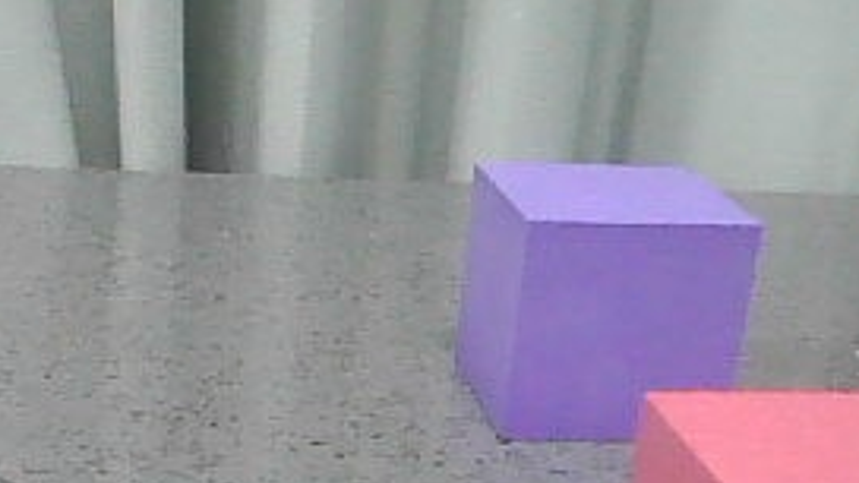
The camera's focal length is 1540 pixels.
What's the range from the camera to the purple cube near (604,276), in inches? It's about 15.2in away.
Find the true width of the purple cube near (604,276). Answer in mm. The purple cube near (604,276): about 81mm.
